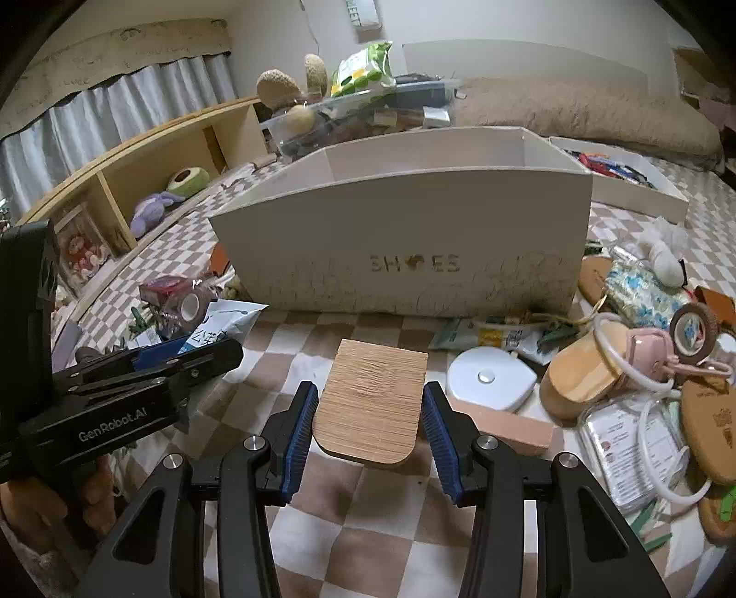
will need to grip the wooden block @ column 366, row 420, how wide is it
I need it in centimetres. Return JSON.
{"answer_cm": 4.1}
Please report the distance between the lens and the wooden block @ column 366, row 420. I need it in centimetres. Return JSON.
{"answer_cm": 10.8}
